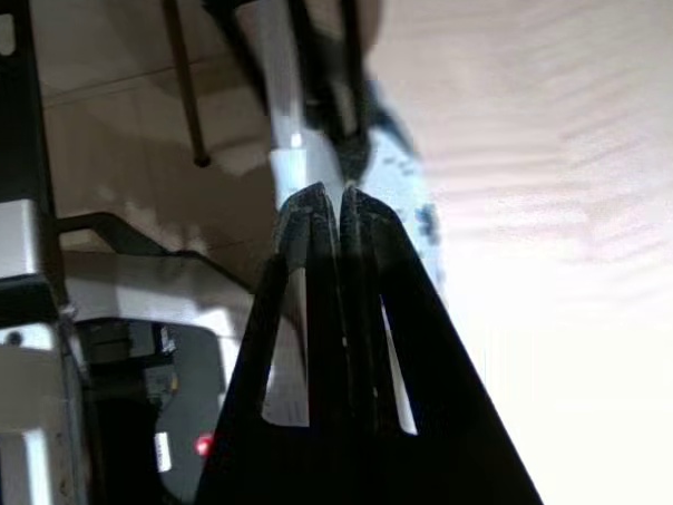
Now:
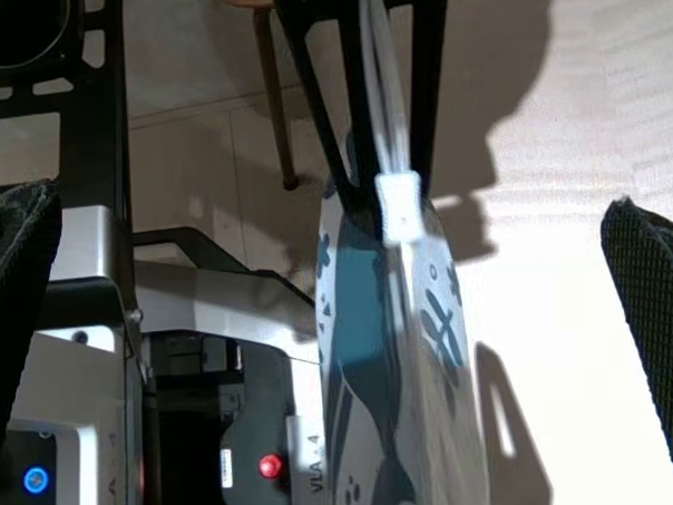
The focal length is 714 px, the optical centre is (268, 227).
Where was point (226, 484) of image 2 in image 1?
[164, 467]
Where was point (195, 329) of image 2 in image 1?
[120, 315]
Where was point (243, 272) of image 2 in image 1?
[164, 254]
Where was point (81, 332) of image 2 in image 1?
[15, 333]
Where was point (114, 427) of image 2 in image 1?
[60, 426]
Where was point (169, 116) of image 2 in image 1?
[69, 97]
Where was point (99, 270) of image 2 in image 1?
[29, 267]
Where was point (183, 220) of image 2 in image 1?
[95, 204]
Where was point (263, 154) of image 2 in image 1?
[172, 131]
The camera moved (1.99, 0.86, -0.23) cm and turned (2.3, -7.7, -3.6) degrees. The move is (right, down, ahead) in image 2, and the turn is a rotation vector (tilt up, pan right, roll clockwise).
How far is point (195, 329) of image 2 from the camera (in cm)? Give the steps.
Match in image 1: (120, 315)
Lens distortion: small
Without the rotation = (120, 315) rotated by (-2.3, 7.7, 3.6) degrees = (211, 336)
Parallax in x = 211 − 195 = 16 px
Pixels from centre = 211 − 268 = -57 px
Depth = (focal length × move right − pixels from centre × move ahead) / parallax = (714 × 1.99 − (-57) × (-0.23)) / 16 = (1420.86 − 13.11) / 16 = 1407.75 / 16 = 88.0 cm
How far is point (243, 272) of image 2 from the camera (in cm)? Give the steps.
Match in image 1: (164, 254)
Lens distortion: small
Without the rotation = (164, 254) rotated by (-2.3, 7.7, 3.6) degrees = (258, 279)
Parallax in x = 258 − 243 = 15 px
Pixels from centre = 258 − 268 = -10 px
Depth = (focal length × move right − pixels from centre × move ahead) / parallax = (714 × 1.99 − (-10) × (-0.23)) / 15 = (1420.86 − 2.3) / 15 = 1418.56 / 15 = 94.6 cm
